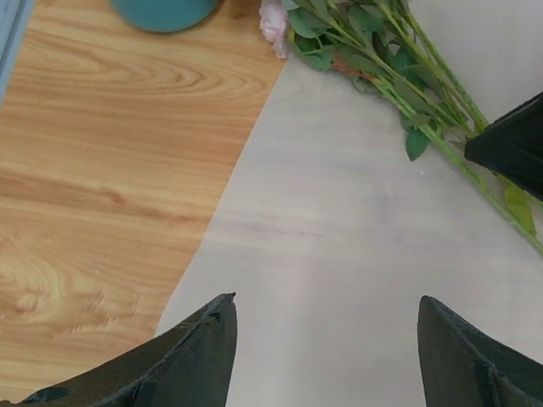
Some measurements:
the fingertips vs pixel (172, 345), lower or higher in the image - higher
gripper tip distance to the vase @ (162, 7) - 0.335m
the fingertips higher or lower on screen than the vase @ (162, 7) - lower
